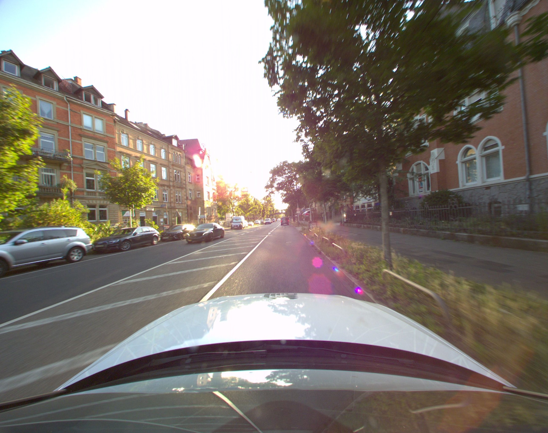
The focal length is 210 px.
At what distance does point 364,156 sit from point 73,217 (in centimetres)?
2034

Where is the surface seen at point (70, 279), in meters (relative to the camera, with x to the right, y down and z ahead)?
(-6.19, 1.89, 6.12)

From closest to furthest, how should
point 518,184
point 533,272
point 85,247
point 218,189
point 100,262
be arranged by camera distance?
1. point 533,272
2. point 100,262
3. point 85,247
4. point 518,184
5. point 218,189

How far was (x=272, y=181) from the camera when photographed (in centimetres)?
4008

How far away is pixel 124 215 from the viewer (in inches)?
1131

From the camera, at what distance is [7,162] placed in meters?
8.67

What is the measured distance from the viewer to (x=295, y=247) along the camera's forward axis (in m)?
10.5

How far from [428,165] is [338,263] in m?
16.7

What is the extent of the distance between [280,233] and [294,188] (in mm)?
17858

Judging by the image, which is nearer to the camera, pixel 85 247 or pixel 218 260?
pixel 218 260

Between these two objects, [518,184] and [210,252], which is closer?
[210,252]

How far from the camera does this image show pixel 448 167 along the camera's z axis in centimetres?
1530

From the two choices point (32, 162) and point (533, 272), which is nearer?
point (533, 272)

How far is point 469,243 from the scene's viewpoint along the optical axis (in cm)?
705

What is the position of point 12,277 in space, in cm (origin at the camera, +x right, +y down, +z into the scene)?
(-886, 206, 684)

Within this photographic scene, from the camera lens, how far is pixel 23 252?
24.9ft

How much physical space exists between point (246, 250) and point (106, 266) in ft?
18.1

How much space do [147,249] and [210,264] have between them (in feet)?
27.9

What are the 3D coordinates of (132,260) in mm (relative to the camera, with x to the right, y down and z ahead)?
(-6175, 1911, 8711)

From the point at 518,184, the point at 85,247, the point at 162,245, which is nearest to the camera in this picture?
the point at 85,247

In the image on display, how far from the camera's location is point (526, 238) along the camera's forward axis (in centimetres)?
553

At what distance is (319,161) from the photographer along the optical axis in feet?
20.3

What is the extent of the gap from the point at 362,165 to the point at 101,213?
110 feet
